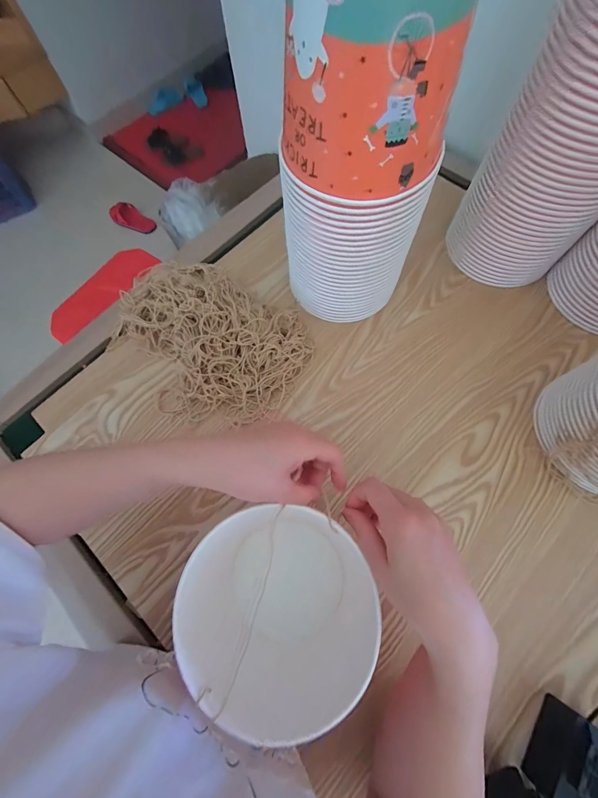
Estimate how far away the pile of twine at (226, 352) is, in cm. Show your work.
Opposite edges: (117, 338), (309, 338)
True size ≈ 26.8 cm
Size in pixels = 309 - 117 = 192 px
Focal length ≈ 330 px
Depth = focal length * true size / size in pixels = 330 * 26.8 / 192 = 46.1 cm
